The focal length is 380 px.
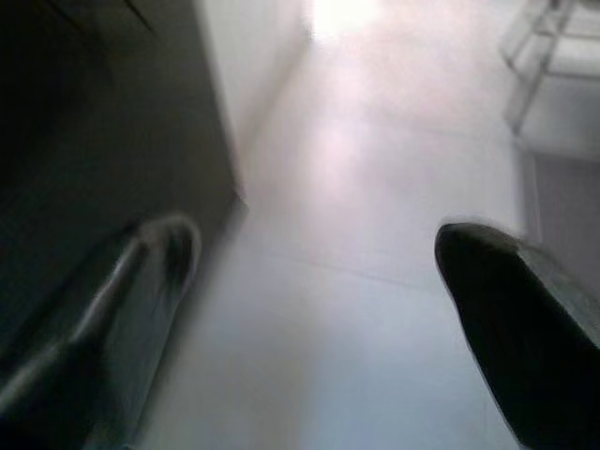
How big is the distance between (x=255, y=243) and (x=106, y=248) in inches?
32.66

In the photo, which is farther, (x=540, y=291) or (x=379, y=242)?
(x=379, y=242)

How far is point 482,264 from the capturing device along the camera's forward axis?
7.9 centimetres

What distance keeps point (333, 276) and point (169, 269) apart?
2.544 feet

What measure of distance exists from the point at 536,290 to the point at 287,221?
0.855m

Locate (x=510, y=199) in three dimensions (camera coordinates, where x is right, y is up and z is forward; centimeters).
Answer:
(49.7, 5.2, 89.3)

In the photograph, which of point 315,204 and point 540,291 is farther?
point 315,204

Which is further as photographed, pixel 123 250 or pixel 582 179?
pixel 582 179

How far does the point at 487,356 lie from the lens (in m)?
0.078

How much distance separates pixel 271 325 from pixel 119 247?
2.555 feet

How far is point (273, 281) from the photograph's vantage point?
85.1 cm

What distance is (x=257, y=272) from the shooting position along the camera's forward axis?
2.830 ft

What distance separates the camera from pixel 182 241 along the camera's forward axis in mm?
93

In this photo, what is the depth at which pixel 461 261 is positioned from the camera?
0.290 feet

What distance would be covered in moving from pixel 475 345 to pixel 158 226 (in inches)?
2.89

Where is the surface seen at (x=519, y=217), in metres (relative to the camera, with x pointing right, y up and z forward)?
(0.501, 0.010, 0.861)

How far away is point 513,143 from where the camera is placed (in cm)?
100.1

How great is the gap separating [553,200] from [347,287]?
528mm

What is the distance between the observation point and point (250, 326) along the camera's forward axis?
81.8cm

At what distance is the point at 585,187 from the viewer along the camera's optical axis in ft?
2.943

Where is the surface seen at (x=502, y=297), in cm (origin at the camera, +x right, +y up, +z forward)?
(3.9, -1.5, 7.4)
